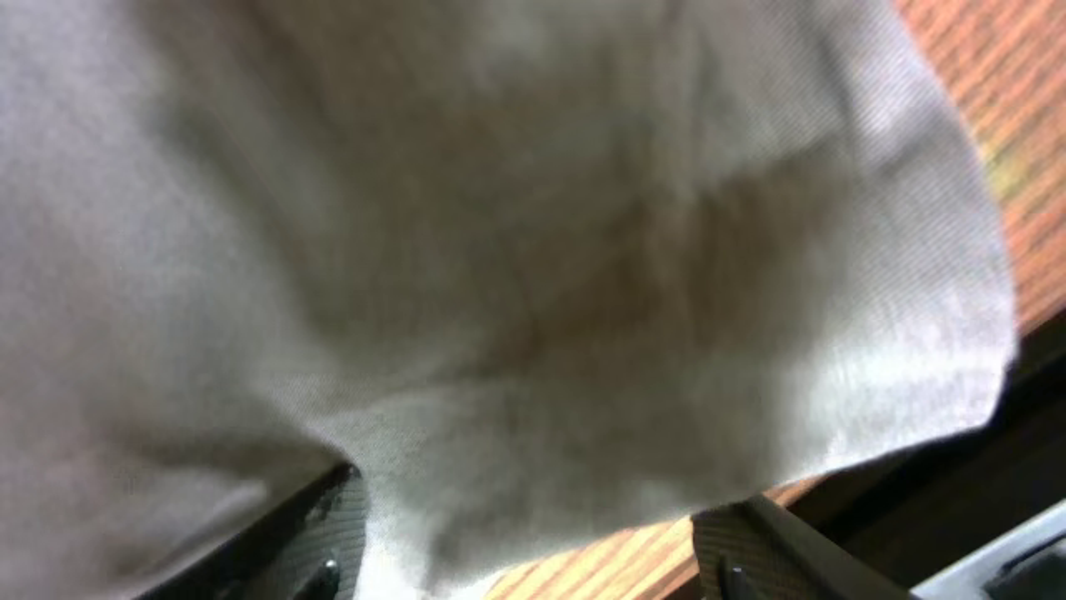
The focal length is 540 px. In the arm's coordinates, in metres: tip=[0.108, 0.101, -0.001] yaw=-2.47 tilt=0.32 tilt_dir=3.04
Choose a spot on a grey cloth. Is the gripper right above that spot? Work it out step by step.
Grey cloth: at (550, 252)
Where the gripper would land: (518, 462)
Error right in the picture ≈ 0.006 m
Error up in the picture ≈ 0.041 m
Picture right, in the arm's axes = (cos(yaw), sin(yaw)) = (cos(-2.47), sin(-2.47)) = (-0.783, -0.622)
Picture up, in the arm's axes = (-sin(yaw), cos(yaw)) = (0.622, -0.783)
Move = error right · picture right + error up · picture up = 0.006 · (-0.783, -0.622) + 0.041 · (0.622, -0.783) = (0.021, -0.036) m
New position = tip + move = (0.108, 0.101) + (0.021, -0.036) = (0.129, 0.065) m
Distance to move = √(0.021² + (-0.036)²) = 0.042 m
Lined up (within 0.02 m)? 0.042 ≥ 0.02, so no
